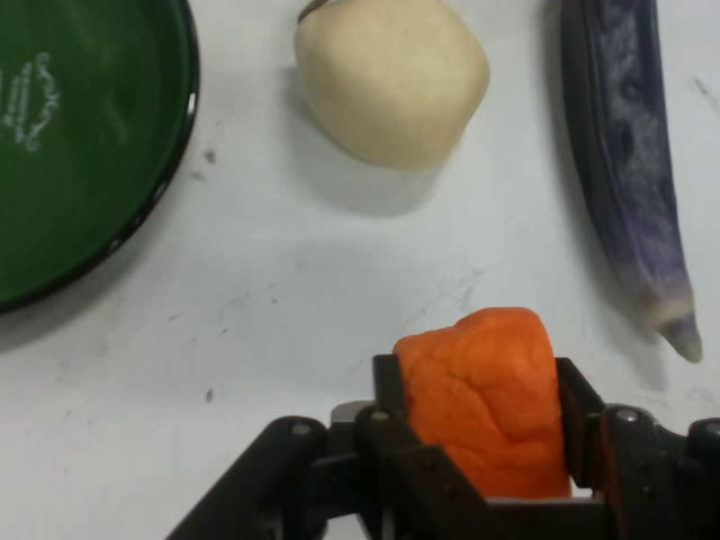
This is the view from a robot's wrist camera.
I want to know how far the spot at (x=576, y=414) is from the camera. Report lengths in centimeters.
Somewhere near 15.0 centimeters.
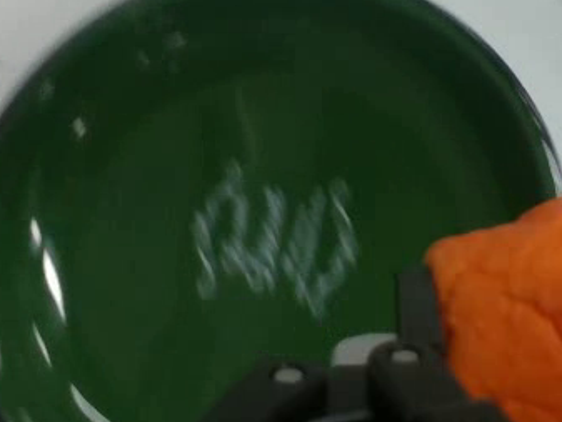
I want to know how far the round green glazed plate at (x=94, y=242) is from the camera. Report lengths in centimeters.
Somewhere near 40.4 centimeters.
